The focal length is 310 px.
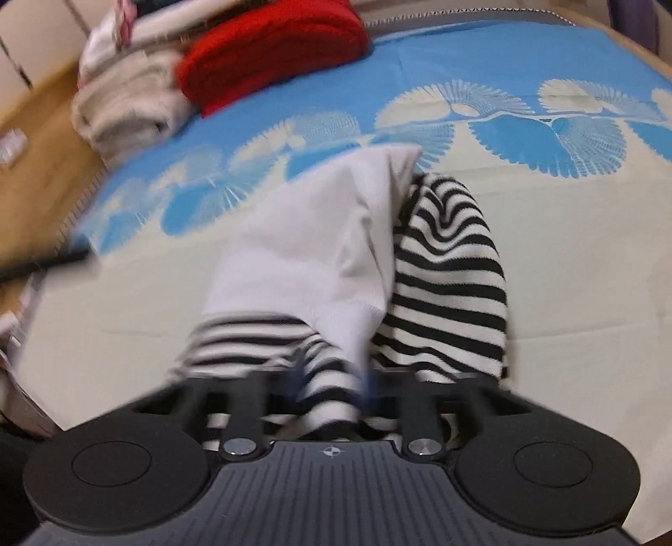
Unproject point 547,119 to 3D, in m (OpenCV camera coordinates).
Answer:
(0.332, -0.251, 0.357)

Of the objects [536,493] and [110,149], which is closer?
[536,493]

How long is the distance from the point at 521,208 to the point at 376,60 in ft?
2.135

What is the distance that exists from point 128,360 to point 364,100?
0.631 metres

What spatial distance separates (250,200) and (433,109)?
34.6 centimetres

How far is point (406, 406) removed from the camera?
0.074 meters

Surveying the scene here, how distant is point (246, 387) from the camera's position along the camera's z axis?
82 millimetres

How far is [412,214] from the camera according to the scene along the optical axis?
0.621 ft

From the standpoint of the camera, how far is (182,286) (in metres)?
0.421

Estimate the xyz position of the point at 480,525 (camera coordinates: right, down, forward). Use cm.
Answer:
(2.3, 3.9, 3.5)

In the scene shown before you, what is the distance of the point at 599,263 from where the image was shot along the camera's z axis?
22.6cm

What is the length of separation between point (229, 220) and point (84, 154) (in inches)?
46.44

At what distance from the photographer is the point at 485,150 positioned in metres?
0.363

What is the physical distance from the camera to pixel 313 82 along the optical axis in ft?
2.371

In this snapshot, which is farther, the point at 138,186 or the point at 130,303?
the point at 138,186

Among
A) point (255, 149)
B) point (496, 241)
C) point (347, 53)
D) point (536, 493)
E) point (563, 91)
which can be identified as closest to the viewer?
point (536, 493)

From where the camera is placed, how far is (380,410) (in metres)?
0.082
